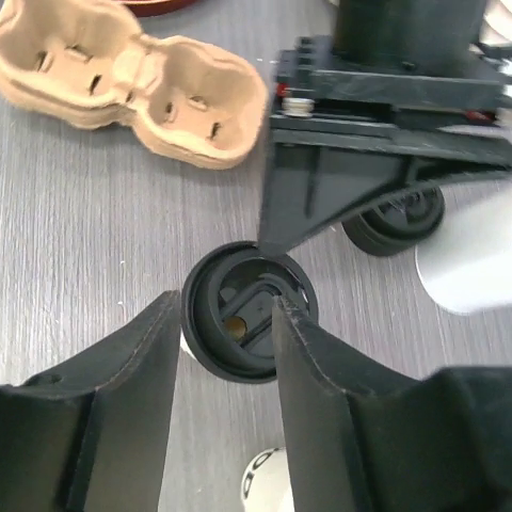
Which way should I jog the tool to line it up with the cup seen at (499, 253), left or right? -> right
Advance the TCP 47 mm along its approach direction: would it remain short of the black lid seen at (232, 288)? -> yes
